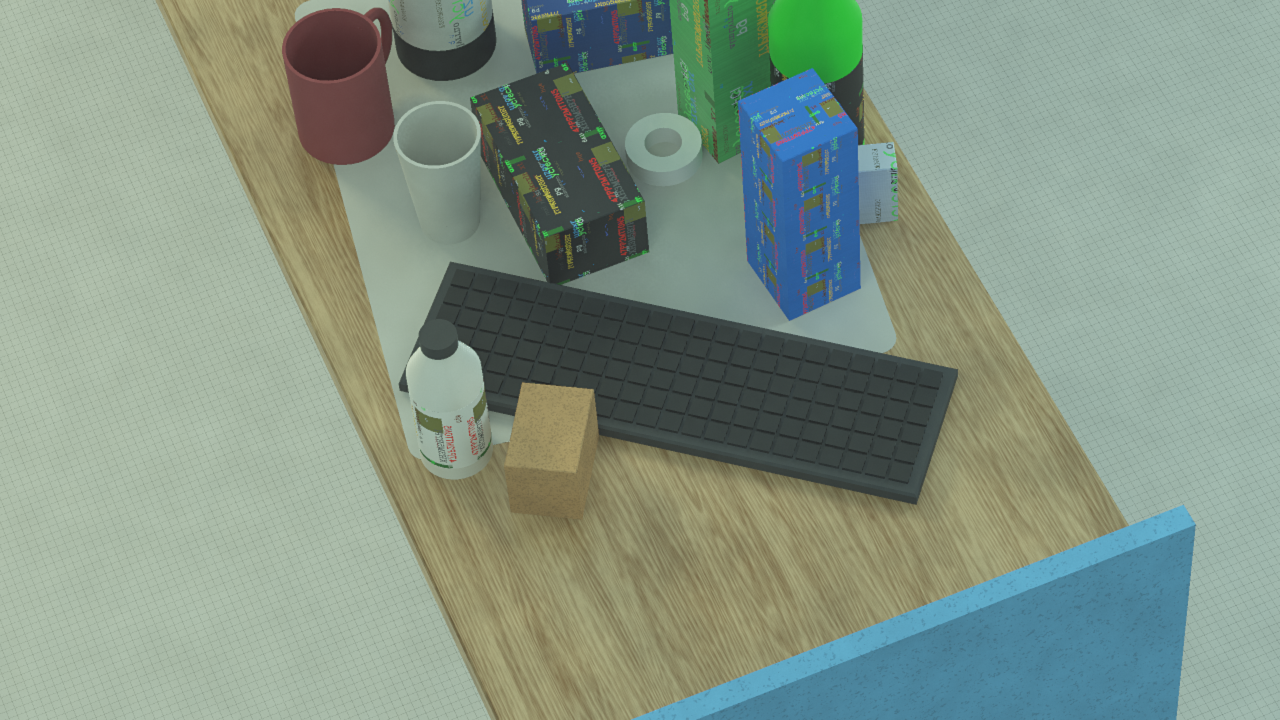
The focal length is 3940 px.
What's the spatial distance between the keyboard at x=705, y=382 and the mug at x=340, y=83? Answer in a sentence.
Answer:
Between the keyboard at x=705, y=382 and the mug at x=340, y=83, the distance is 40 cm.
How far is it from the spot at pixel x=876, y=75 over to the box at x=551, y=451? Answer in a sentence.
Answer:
The segment joining the spot at pixel x=876, y=75 and the box at x=551, y=451 has a length of 145 cm.
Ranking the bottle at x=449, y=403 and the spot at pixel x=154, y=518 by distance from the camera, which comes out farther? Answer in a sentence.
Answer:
As for the bottle at x=449, y=403 and the spot at pixel x=154, y=518, the farther away is the spot at pixel x=154, y=518.
